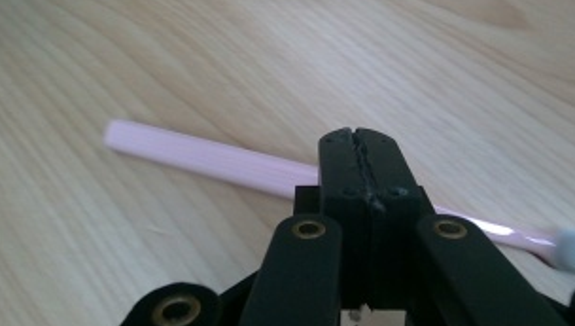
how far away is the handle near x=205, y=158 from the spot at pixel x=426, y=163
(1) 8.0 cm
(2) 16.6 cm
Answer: (1) 8.0 cm
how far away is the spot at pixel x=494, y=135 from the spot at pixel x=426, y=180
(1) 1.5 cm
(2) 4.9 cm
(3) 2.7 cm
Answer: (3) 2.7 cm
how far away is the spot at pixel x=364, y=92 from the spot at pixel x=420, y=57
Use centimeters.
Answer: 2.3 cm
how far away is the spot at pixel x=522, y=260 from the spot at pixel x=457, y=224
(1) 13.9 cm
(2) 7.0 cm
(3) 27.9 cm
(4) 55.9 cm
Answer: (2) 7.0 cm
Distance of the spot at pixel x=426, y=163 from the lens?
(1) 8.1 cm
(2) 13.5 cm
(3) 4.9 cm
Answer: (2) 13.5 cm
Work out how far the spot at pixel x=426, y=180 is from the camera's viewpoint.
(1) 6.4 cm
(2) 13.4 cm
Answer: (2) 13.4 cm
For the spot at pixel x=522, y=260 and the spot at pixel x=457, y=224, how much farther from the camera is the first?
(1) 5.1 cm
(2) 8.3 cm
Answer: (1) 5.1 cm
